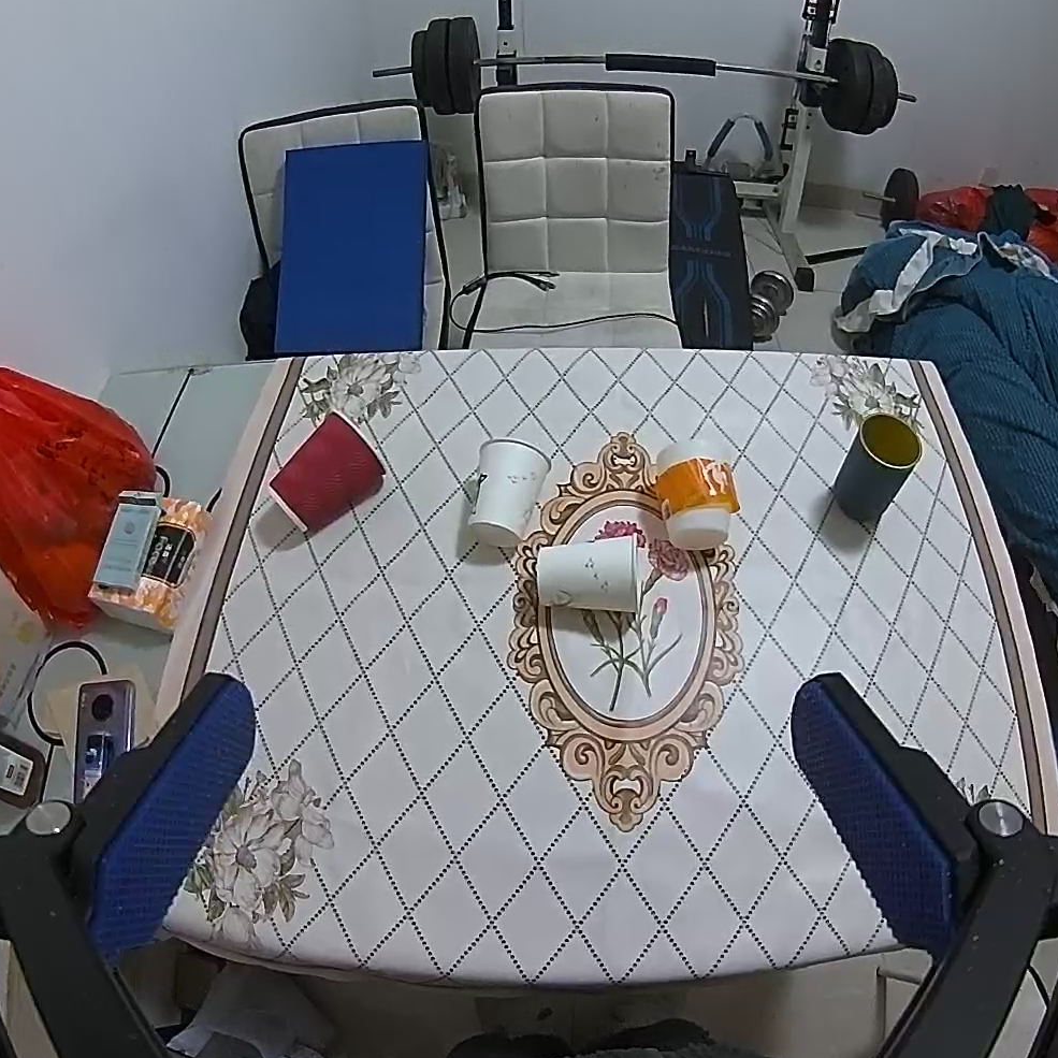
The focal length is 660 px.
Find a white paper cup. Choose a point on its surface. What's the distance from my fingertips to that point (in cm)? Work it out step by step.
Where the fingertips would meet: pixel (518, 658), depth: about 13.1 cm
White paper cup: pixel (507, 492), depth: about 63.2 cm
Ahead = object depth - fingertip depth = 63.2 - 13.1 = 50.1 cm
Right of the fingertips: about -1.1 cm
Down from the fingertips: about -2.9 cm
Total distance = sqrt(ahead^2 + right^2 + down^2) = sqrt(50.1^2 + (-1.1)^2 + (-2.9)^2) = 50.2 cm
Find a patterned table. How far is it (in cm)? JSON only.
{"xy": [406, 774], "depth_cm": 53.2}
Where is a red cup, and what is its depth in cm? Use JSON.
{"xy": [327, 486], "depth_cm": 65.5}
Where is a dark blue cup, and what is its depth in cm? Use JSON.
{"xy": [875, 465], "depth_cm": 58.1}
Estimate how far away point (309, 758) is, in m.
0.542
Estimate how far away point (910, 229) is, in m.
1.686
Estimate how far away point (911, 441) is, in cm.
58.8
